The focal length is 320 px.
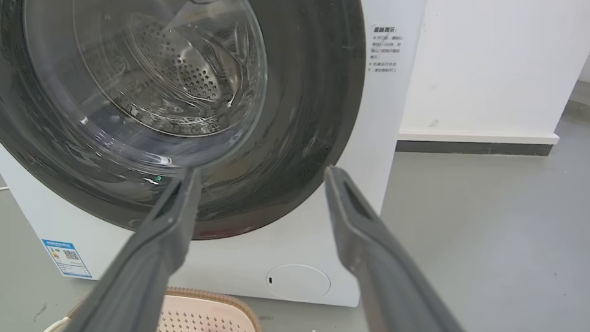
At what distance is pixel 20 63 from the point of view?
1.181 feet

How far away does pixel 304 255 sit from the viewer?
553 millimetres

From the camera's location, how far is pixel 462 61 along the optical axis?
967 millimetres

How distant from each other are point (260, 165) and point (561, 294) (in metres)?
0.702

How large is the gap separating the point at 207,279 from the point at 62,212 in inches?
11.46

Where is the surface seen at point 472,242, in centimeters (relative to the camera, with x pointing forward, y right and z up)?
(81.1, 41.8, -18.1)

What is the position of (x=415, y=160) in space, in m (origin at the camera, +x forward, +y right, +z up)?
(1.097, 0.389, 0.020)

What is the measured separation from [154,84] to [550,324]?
0.824 metres

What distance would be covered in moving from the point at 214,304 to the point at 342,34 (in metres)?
0.433

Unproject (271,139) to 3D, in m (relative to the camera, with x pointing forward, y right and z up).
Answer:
(0.386, -0.029, 0.032)

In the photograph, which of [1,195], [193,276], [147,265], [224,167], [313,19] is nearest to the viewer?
[147,265]

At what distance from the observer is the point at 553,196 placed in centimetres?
95.3

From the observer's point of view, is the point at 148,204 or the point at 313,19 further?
the point at 148,204

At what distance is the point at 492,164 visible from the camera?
1.078 metres

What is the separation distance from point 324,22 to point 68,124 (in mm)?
373

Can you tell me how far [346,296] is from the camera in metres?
0.612

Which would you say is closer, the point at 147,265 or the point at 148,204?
the point at 147,265

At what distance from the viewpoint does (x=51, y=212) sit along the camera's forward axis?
1.723ft

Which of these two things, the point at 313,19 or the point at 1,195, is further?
the point at 1,195

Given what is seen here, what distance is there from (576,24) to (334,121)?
95.7 centimetres

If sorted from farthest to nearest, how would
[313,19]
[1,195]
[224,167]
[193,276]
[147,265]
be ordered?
[1,195]
[193,276]
[224,167]
[313,19]
[147,265]

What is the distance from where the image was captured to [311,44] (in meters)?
0.309

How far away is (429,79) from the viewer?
39.47 inches
